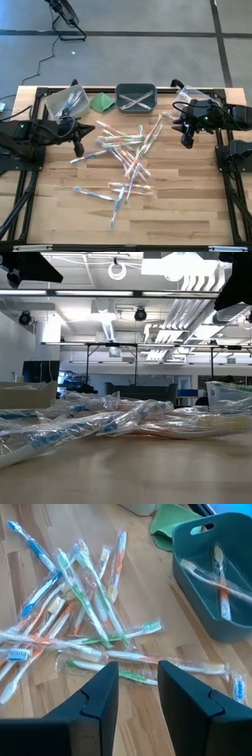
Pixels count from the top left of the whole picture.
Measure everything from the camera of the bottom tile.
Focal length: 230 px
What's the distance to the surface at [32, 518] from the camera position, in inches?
About 19.0 inches from the camera.
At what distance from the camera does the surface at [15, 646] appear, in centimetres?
It's about 32.8 centimetres away.
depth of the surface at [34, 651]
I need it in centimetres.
Depth: 32.7 centimetres.
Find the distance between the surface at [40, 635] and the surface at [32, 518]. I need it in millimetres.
About 295 millimetres apart.
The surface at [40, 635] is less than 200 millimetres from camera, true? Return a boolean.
False
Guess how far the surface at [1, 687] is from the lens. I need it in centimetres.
It's roughly 31.4 centimetres from the lens.
